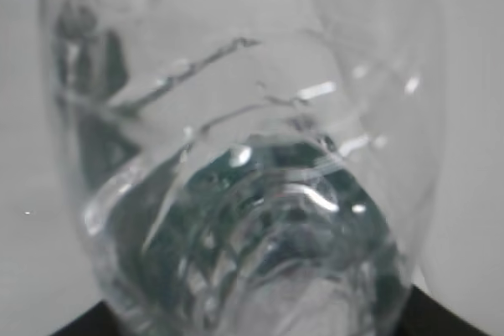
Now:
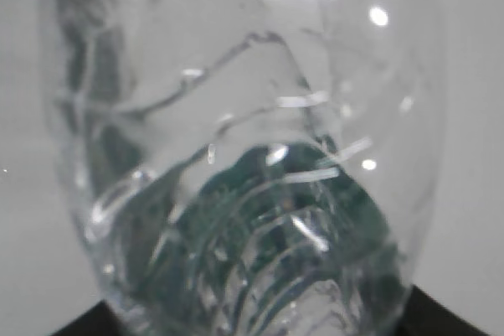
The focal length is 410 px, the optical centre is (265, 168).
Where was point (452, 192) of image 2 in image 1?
[485, 145]
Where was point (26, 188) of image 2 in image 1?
[48, 225]
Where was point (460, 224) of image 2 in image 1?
[501, 176]
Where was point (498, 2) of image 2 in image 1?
out of view
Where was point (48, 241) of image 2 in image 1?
[80, 271]
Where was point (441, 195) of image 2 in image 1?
[475, 151]
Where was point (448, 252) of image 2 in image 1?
[493, 208]
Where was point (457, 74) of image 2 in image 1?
[466, 22]
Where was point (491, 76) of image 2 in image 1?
[502, 17]
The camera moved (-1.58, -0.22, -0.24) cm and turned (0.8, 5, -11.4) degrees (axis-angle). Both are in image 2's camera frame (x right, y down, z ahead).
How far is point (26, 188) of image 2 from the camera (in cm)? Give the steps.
Match in image 1: (48, 225)
Lens distortion: small
Corrected for the turn = (48, 225) rotated by (-0.8, -5, 11.4) degrees = (-8, 184)
Disparity in x = -8 - 26 = -34 px
Pixels from centre = -8 - 265 = -273 px
Depth = (focal length * move right - pixels from centre * move ahead) / disparity = (410 * (-1.58) - (-273) * (-0.24)) / (-34) = (-647.8 - 65.52) / (-34) = -713.32 / (-34) = 21.0 cm
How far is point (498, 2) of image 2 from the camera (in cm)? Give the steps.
Match in image 1: out of view, so can't triangulate
Depth ~ 45.1 cm
